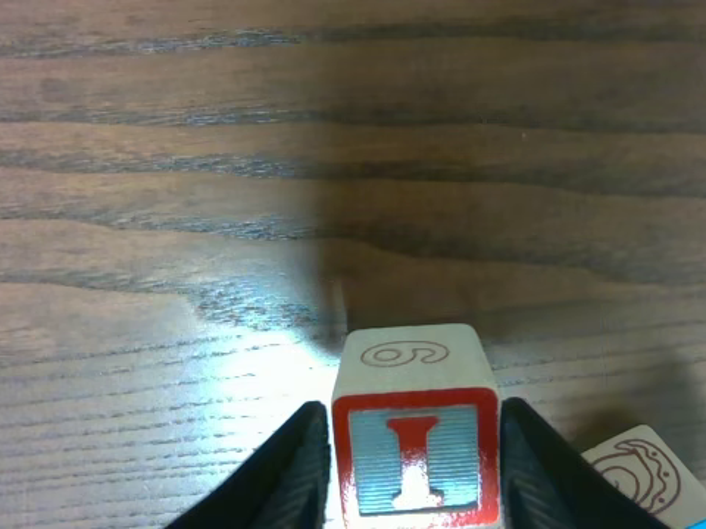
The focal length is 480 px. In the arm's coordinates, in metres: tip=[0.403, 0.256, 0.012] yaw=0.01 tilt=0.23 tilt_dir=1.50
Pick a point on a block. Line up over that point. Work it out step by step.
Block: pixel (416, 401)
Spot straight below the gripper: (406, 437)
Offset right in the image ≈ 0.001 m
Offset up in the image ≈ 0.012 m
Image right, in the arm's axes = (cos(yaw), sin(yaw)) = (cos(0.01), sin(0.01)) = (1.000, 0.010)
Image up, in the arm's axes = (-sin(yaw), cos(yaw)) = (-0.010, 1.000)
Move = offset right × image right + offset up × image up = 0.001 × (1.000, 0.010) + 0.012 × (-0.010, 1.000) = (0.001, 0.012) m
Target = tip + move = (0.403, 0.256) + (0.001, 0.012) = (0.404, 0.268) m
Distance to move = √(0.001² + 0.012²) = 0.012 m
Lined up already (within 0.02 m)? 0.012 < 0.02, so yes
